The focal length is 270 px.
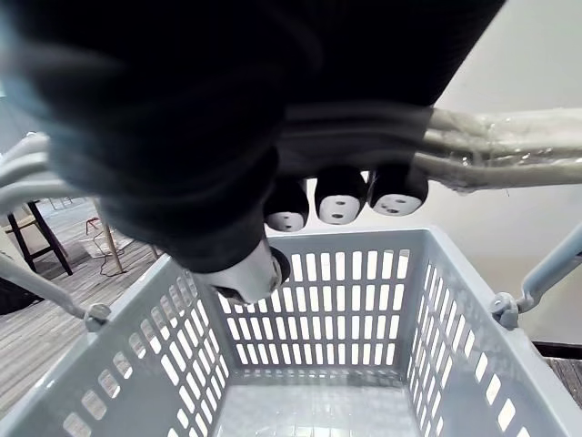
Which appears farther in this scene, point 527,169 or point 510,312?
point 510,312

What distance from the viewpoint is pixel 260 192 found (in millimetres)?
69

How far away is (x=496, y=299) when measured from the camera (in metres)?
0.147

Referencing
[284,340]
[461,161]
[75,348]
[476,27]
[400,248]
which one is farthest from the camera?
[284,340]

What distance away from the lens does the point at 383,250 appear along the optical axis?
0.280m

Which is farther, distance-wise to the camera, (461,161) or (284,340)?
(284,340)

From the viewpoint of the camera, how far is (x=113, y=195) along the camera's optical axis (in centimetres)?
5.8

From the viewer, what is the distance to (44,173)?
6.8 cm

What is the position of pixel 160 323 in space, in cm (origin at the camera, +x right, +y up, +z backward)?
(-10.8, -8.3, -24.1)

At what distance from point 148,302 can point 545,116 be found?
0.257 metres

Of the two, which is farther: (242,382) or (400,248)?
(242,382)

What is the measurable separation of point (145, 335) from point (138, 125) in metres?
0.220

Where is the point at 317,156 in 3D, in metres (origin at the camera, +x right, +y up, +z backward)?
(0.010, 0.022, -0.082)

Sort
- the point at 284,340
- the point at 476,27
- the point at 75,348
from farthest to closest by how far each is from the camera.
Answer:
the point at 284,340, the point at 75,348, the point at 476,27

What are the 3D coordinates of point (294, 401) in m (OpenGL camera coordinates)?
(0.012, -0.209, -0.332)

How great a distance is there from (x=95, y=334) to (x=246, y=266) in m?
0.157

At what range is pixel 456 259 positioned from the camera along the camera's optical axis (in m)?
0.205

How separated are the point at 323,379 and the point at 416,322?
0.463 ft

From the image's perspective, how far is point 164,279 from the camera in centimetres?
24.7

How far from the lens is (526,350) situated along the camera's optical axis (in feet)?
0.409

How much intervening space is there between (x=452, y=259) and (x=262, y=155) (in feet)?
0.650

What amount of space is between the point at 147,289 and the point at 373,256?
21.4cm

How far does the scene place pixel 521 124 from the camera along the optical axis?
0.258 feet
